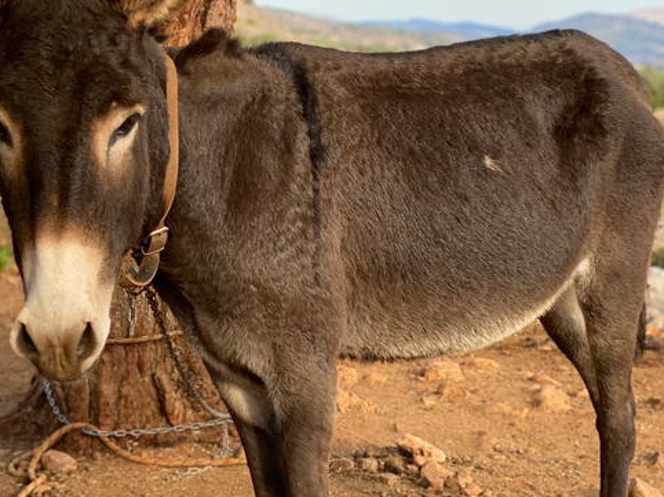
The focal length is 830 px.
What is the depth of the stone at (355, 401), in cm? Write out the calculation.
Edge pixels: (335, 399), (375, 409)
Real size ~ 26.0 cm
Size in pixels = sqrt((375 - 335)**2 + (409 - 399)**2) = 41 px
Depth = focal length * real size / size in pixels = 830 * 26.0 / 41 = 526.3 cm
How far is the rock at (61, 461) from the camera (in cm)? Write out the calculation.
Edge pixels: (40, 458), (77, 467)
Real size ~ 20.3 cm
Size in pixels = sqrt((77 - 40)**2 + (467 - 458)**2) = 38 px
Depth = focal length * real size / size in pixels = 830 * 20.3 / 38 = 443.4 cm
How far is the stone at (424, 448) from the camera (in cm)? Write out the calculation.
Edge pixels: (399, 439), (441, 463)
Real size ~ 26.3 cm
Size in pixels = sqrt((441 - 399)**2 + (463 - 439)**2) = 48 px
Depth = focal length * real size / size in pixels = 830 * 26.3 / 48 = 454.8 cm
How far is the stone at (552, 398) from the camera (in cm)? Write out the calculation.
Edge pixels: (533, 398), (570, 398)
Real size ~ 23.5 cm
Size in pixels = 570 - 533 = 37 px
Depth = focal length * real size / size in pixels = 830 * 23.5 / 37 = 527.2 cm
